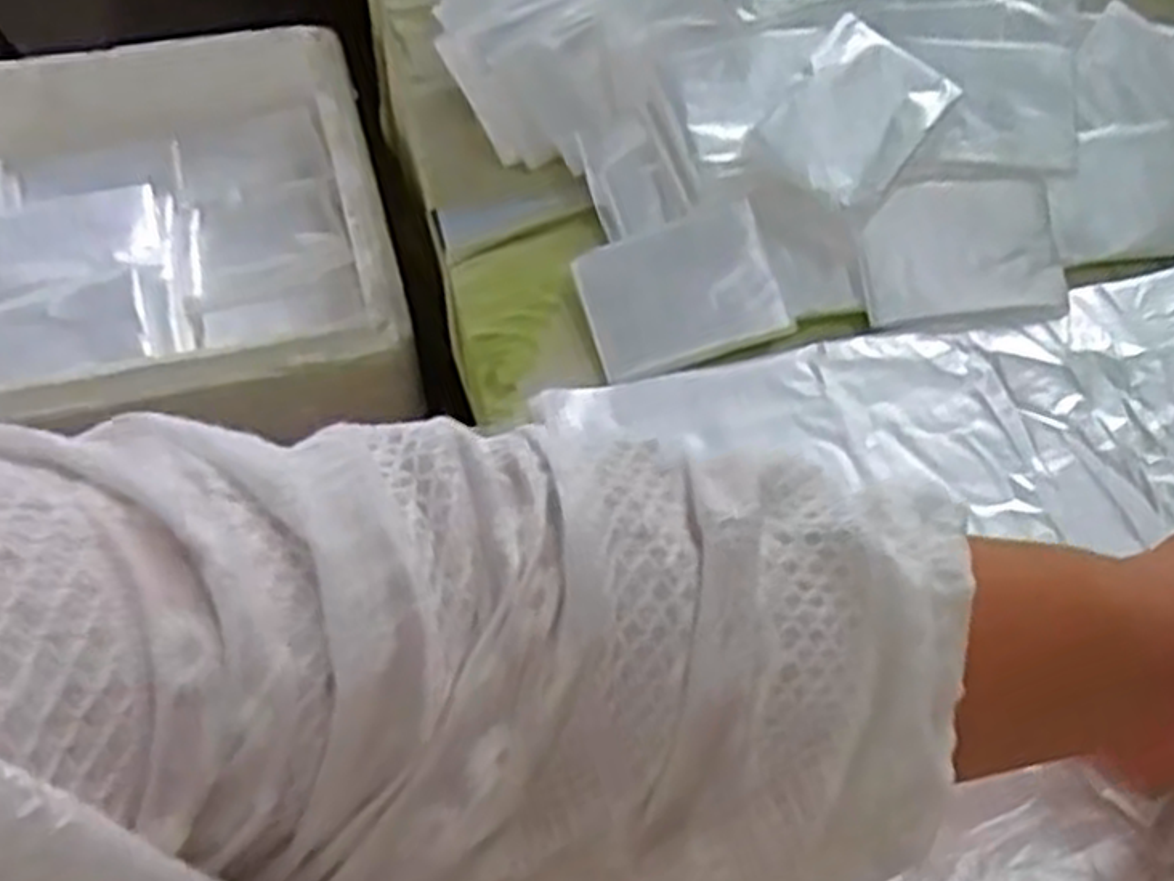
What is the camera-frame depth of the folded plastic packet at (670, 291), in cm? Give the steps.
Opposite edges: (586, 324), (768, 264)
Real size parallel to the image plane: about 8.4 cm
Size in pixels = sqrt((768 - 586)^2 + (324 - 264)^2) = 192 px
Focal length: about 1170 px
Depth = focal length * real size / size in pixels = 1170 * 8.4 / 192 = 51.2 cm
